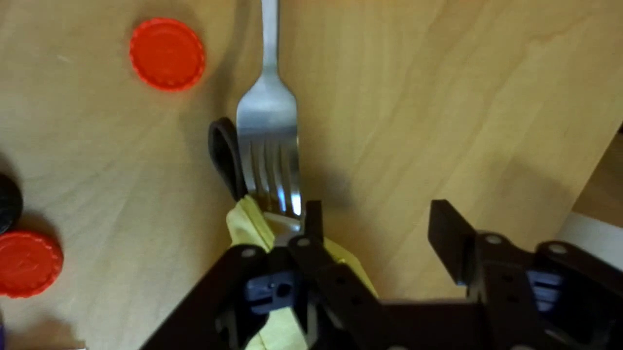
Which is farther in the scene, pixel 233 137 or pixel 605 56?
pixel 605 56

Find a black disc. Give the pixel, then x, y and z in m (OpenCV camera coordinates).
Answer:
(10, 203), at (-0.134, 0.011, 0.158)

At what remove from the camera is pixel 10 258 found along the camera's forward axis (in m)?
0.162

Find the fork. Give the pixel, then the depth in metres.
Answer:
(267, 104), 0.157 metres

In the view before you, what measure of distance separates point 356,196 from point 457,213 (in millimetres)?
62

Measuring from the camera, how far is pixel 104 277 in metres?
0.177

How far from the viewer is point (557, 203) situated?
0.225 metres

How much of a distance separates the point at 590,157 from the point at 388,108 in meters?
0.139

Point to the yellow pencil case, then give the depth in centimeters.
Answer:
[284,330], 14.8 centimeters

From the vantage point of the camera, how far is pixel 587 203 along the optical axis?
243 mm

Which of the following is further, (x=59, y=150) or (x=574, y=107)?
(x=574, y=107)

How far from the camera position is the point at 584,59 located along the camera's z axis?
212mm

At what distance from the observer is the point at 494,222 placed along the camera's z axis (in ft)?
0.717

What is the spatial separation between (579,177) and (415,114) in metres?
0.120

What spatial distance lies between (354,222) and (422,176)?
1.85 inches

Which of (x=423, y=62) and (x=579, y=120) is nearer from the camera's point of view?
(x=423, y=62)

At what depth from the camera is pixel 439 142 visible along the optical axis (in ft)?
0.663

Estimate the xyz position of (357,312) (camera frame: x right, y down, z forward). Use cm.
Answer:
(1.0, 3.1, 8.3)

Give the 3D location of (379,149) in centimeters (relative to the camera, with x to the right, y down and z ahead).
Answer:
(3.6, -1.5, 19.6)

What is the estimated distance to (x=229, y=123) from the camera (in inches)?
6.59
